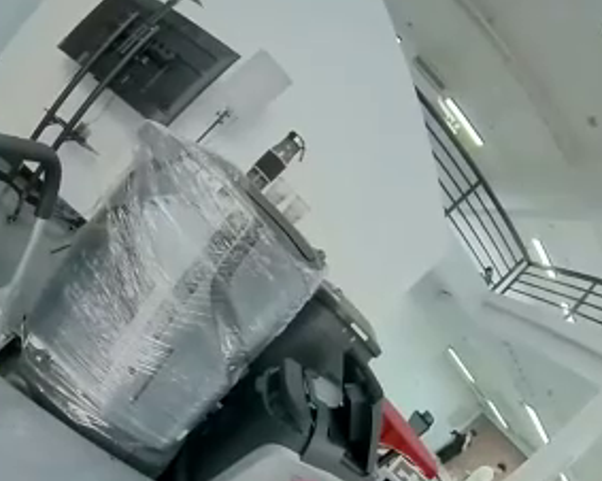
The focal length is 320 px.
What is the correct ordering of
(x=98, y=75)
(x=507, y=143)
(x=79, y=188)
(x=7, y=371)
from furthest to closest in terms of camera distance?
(x=507, y=143) > (x=79, y=188) > (x=98, y=75) > (x=7, y=371)

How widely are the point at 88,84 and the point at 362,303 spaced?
2.56 m

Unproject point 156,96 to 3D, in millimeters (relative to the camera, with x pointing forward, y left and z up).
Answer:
(1994, 876, 954)

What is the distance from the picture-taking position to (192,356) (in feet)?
2.78

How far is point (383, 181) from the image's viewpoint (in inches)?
99.92

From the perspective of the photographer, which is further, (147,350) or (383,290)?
(383,290)

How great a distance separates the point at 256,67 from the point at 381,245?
152.0 centimetres

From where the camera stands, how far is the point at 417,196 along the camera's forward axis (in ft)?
8.59

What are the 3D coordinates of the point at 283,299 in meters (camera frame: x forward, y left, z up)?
(0.951, 0.050, -0.170)

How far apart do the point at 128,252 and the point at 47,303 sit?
12.30 inches

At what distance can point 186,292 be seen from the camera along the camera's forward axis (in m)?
0.83

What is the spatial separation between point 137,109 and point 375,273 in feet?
6.70

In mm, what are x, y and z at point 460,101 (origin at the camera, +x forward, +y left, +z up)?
(6606, -3228, 3004)

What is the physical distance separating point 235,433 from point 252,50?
2.34 m

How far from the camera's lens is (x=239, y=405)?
1086 millimetres

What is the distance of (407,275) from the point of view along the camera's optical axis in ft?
8.68

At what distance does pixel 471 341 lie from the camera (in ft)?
18.98

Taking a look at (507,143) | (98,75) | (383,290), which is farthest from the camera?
(507,143)

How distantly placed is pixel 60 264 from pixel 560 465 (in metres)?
3.61

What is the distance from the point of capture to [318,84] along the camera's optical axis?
93.60 inches

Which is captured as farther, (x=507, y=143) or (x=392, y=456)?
(x=507, y=143)

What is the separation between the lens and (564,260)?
645.5cm

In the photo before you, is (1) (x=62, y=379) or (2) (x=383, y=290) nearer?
(1) (x=62, y=379)
